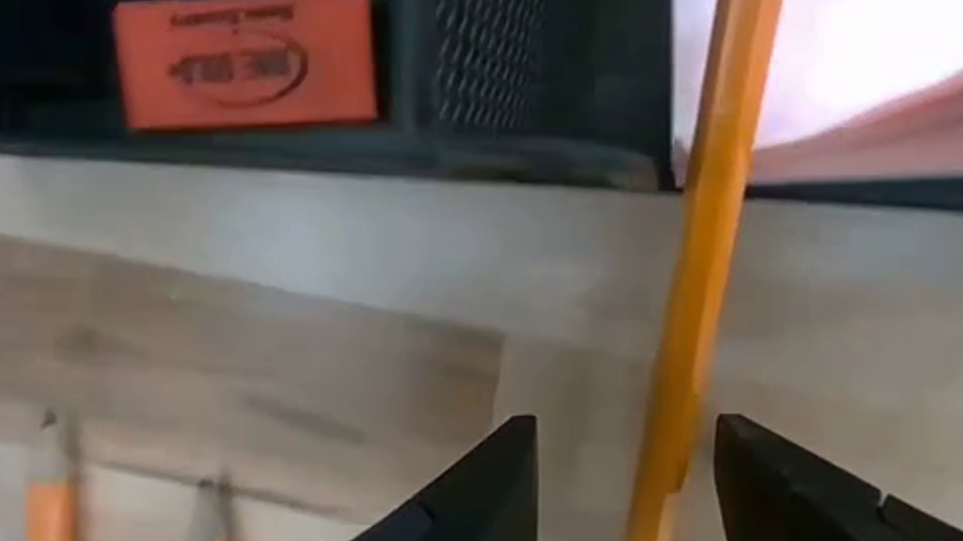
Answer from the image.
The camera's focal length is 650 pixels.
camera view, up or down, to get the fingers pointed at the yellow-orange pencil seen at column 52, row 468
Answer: Down
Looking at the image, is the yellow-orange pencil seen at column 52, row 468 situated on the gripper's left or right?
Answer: Left
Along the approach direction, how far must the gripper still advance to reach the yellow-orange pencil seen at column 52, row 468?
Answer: 1.9 centimetres
